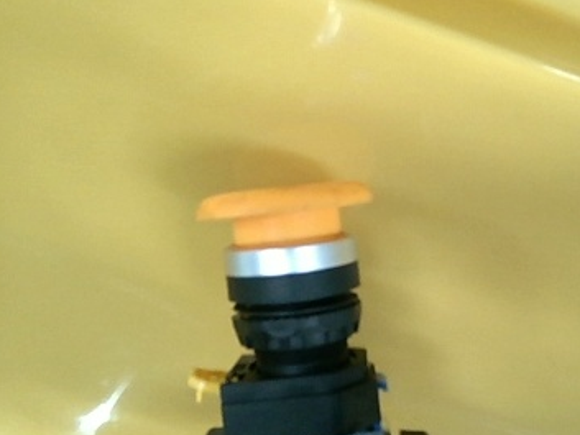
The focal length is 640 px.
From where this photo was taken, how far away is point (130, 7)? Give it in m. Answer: 0.152
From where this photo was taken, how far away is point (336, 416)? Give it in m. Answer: 0.141
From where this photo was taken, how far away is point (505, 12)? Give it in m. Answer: 0.130
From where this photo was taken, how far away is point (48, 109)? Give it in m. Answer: 0.164
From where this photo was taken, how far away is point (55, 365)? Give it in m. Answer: 0.191
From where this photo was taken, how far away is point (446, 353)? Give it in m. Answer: 0.172
